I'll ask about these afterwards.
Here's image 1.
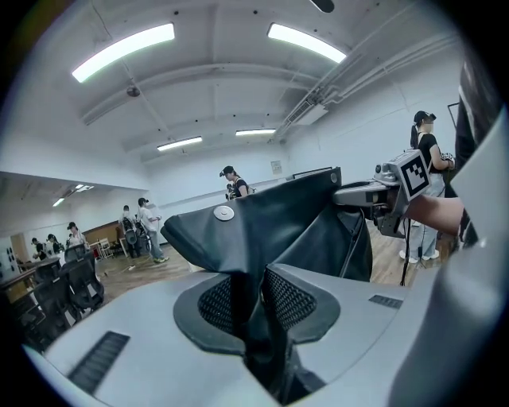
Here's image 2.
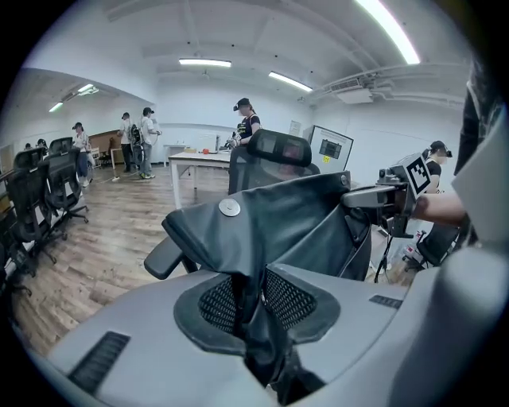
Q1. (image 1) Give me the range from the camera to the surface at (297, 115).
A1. The camera is 9.1 ft from the surface at (297, 115).

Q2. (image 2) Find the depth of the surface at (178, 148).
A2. The depth is 11.7 ft.

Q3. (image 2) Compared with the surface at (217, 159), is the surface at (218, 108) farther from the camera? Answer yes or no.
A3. yes

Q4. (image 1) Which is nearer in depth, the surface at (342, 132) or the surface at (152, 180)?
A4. The surface at (342, 132), by the look of it.

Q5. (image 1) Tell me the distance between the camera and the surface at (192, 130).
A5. 10.0 ft from the camera.

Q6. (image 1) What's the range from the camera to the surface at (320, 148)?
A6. Its depth is about 11.1 ft.

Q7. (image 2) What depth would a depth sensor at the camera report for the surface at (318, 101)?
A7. 11.5 ft from the camera.

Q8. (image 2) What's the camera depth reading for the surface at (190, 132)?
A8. Depth: 11.5 ft.

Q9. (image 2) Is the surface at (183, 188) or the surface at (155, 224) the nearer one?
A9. That's the surface at (155, 224).

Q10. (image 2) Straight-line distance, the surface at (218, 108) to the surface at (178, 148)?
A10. Straight line: 6.4 ft.

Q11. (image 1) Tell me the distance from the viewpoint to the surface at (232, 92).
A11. Maybe 7.1 ft.

